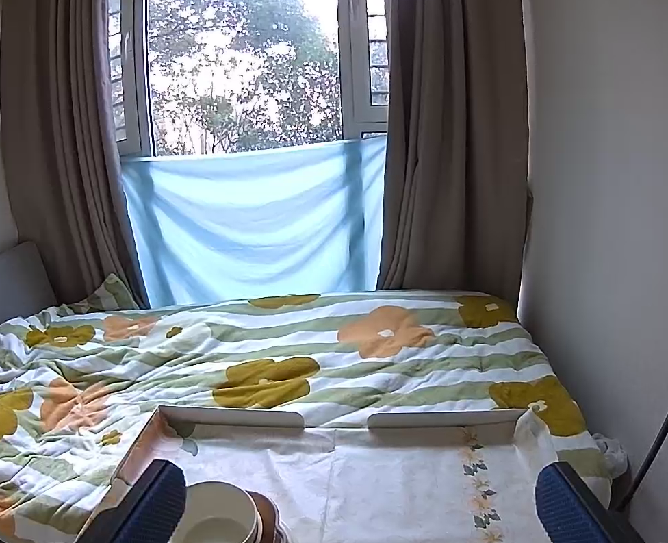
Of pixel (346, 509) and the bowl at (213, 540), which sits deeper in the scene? It would be pixel (346, 509).
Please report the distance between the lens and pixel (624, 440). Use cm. It's 79.8 cm away.
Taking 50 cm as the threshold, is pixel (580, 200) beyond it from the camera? yes
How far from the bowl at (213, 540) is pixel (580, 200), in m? That's roughly 1.209 m.
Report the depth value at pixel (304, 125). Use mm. The depth is 1661 mm.
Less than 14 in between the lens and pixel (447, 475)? no
